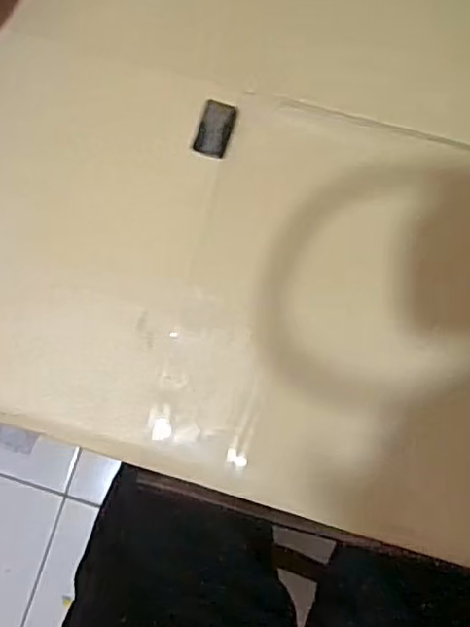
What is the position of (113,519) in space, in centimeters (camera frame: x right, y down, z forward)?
(-10.8, 18.4, 55.6)

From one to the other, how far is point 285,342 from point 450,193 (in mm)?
89

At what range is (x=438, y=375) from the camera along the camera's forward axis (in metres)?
0.251

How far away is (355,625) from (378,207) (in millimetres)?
433

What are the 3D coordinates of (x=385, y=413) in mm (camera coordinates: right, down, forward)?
(59, 40, 247)

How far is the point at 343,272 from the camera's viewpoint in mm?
251

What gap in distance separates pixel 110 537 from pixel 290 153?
1.374 feet

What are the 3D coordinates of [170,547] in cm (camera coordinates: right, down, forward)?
(-5.8, 21.2, 56.4)

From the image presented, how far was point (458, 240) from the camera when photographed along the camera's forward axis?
0.256 metres

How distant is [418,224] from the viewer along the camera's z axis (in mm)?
254

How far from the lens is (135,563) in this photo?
1.818 ft

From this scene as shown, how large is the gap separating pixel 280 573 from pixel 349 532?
35.2 cm

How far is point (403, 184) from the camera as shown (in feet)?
0.833

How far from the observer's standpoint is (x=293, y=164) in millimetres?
257

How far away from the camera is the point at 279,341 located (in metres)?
0.252

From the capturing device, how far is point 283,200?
0.256 meters

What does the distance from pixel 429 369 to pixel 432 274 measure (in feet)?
0.127
